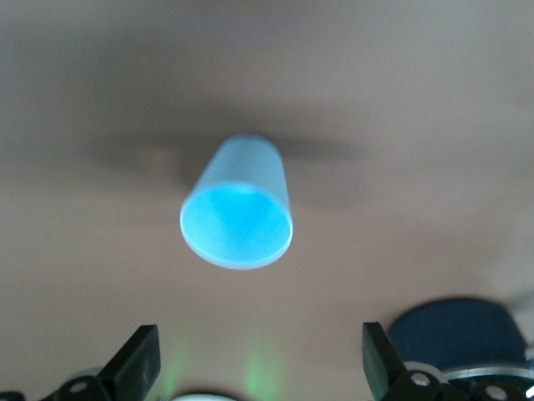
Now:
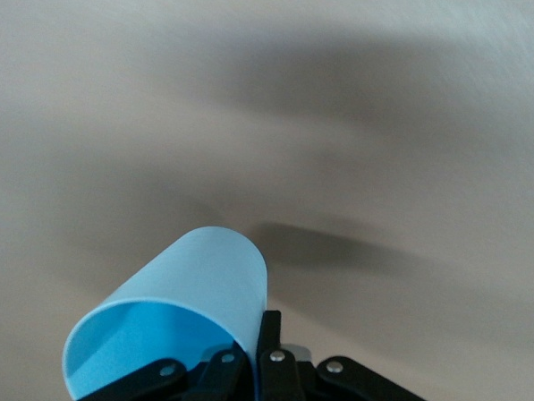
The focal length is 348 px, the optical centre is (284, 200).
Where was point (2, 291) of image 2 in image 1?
[20, 258]
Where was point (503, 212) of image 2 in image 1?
[402, 80]
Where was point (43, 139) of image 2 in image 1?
[20, 112]
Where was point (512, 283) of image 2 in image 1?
[416, 128]
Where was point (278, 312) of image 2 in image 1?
on the gripper
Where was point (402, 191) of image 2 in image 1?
[333, 82]
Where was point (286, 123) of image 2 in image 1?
[237, 50]
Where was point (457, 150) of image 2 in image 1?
[364, 43]
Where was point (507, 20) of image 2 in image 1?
out of view
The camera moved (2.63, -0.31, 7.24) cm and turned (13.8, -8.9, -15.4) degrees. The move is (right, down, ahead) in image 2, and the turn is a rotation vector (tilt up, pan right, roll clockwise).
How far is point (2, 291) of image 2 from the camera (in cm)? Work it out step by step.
In image 1: (20, 258)
Lens distortion: small
Corrected for the turn = (20, 258) rotated by (-13.8, 8.9, 15.4) degrees = (71, 274)
Shift in x = 71 - 2 = 69 px
Pixels from centre = 71 - 284 = -213 px
Depth = (focal length * move right - pixels from centre * move ahead) / shift = (348 * 2.63 - (-213) * 7.24) / 69 = (915.24 - (-1542.12)) / 69 = 2457.36 / 69 = 35.6 cm
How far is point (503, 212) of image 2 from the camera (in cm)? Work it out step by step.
In image 1: (402, 80)
Lens distortion: small
Corrected for the turn = (402, 80) rotated by (-13.8, 8.9, 15.4) degrees = (477, 205)
Shift in x = 477 - 503 = -26 px
Pixels from centre = 477 - 284 = 193 px
Depth = (focal length * move right - pixels from centre * move ahead) / shift = (348 * 2.63 - 193 * 7.24) / (-26) = (915.24 - 1397.32) / (-26) = -482.08 / (-26) = 18.5 cm
